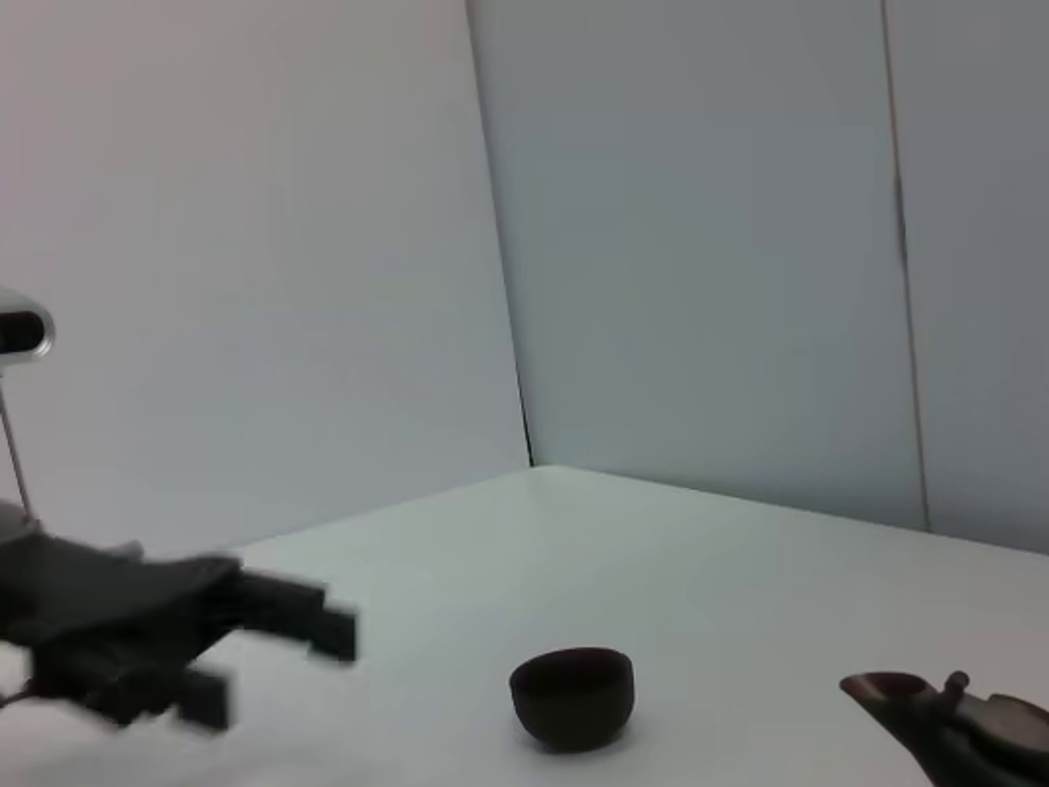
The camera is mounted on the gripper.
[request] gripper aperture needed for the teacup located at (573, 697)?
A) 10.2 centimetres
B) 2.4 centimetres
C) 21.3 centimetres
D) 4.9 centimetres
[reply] D
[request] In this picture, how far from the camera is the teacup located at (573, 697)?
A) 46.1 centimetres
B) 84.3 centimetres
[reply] A
